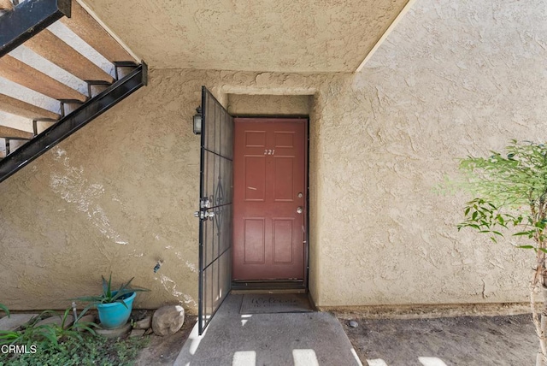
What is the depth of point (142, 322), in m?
2.672
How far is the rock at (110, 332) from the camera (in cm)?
256.6
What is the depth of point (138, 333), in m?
2.599
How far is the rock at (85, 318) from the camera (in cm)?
271.5
